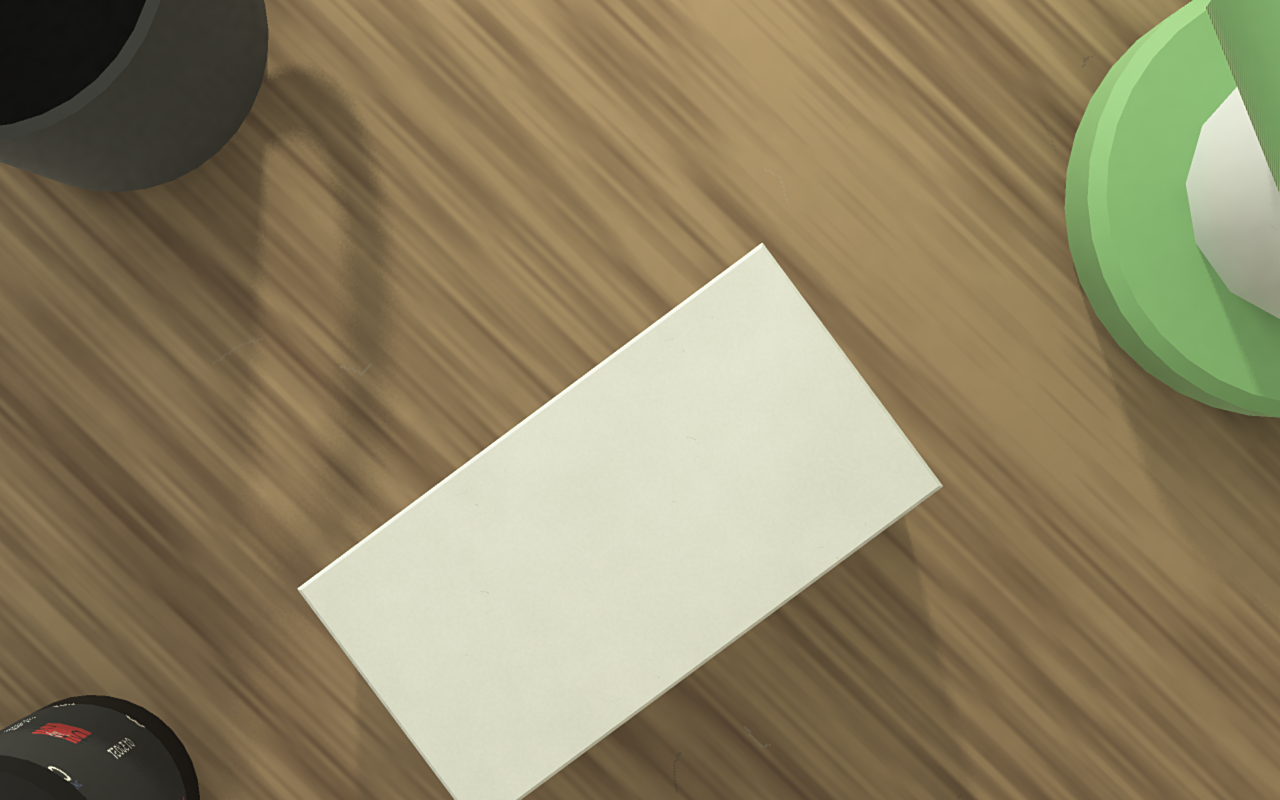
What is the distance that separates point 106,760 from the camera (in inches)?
18.83

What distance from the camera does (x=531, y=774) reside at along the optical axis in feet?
1.454

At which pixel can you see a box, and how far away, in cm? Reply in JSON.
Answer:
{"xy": [621, 535], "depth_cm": 44.2}

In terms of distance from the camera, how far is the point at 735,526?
17.42 inches

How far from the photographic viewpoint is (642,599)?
1.452 ft

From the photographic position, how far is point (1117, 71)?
512 mm

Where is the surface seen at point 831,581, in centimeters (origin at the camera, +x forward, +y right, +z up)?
(53.4, 5.4, -5.1)

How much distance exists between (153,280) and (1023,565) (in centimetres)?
25.6

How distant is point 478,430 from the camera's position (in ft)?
1.749

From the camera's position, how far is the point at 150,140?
47.7 centimetres

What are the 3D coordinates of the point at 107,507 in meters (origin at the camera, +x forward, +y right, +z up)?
(0.533, -0.149, -0.030)

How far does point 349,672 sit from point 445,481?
0.114 m

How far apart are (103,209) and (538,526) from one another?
0.577 feet

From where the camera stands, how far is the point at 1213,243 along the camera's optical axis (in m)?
0.485

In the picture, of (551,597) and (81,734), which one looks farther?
(81,734)

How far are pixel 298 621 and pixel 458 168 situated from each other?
5.30 inches

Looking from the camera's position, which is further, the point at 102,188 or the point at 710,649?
the point at 102,188
